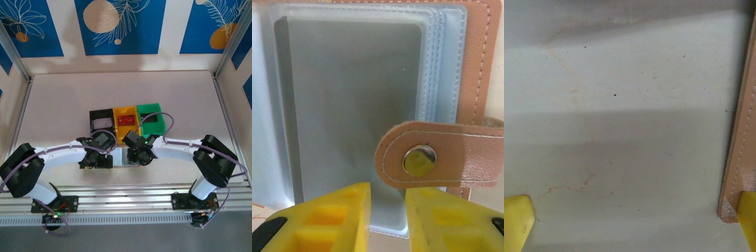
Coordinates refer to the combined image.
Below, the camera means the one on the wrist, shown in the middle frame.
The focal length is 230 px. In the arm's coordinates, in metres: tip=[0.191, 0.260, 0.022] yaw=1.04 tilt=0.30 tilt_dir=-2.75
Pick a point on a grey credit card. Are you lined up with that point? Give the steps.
Grey credit card: pixel (353, 101)
Going straight down, the gripper lands at: (389, 194)
Gap right in the image ≈ -0.013 m
Gap up in the image ≈ 0.039 m
Image right, in the arm's axes = (cos(yaw), sin(yaw)) = (cos(1.04), sin(1.04)) = (0.506, 0.862)
Image up, in the arm's axes = (-sin(yaw), cos(yaw)) = (-0.862, 0.506)
Move = gap right × image right + gap up × image up = -0.013 × (0.506, 0.862) + 0.039 × (-0.862, 0.506) = (-0.040, 0.009) m
Target = tip + move = (0.191, 0.260) + (-0.040, 0.009) = (0.151, 0.269) m
Length of the move = √((-0.040)² + 0.009²) = 0.041 m
Lined up (within 0.02 m)? 0.041 ≥ 0.02, so no
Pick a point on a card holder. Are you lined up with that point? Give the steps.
Card holder: pixel (475, 66)
Going straight down, the gripper lands at: (389, 194)
Gap right in the image ≈ 0.028 m
Gap up in the image ≈ 0.053 m
Image right, in the arm's axes = (cos(yaw), sin(yaw)) = (cos(1.04), sin(1.04)) = (0.506, 0.862)
Image up, in the arm's axes = (-sin(yaw), cos(yaw)) = (-0.862, 0.506)
Move = gap right × image right + gap up × image up = 0.028 × (0.506, 0.862) + 0.053 × (-0.862, 0.506) = (-0.032, 0.051) m
Target = tip + move = (0.191, 0.260) + (-0.032, 0.051) = (0.159, 0.311) m
Length of the move = √((-0.032)² + 0.051²) = 0.060 m
Lined up (within 0.02 m)? 0.060 ≥ 0.02, so no
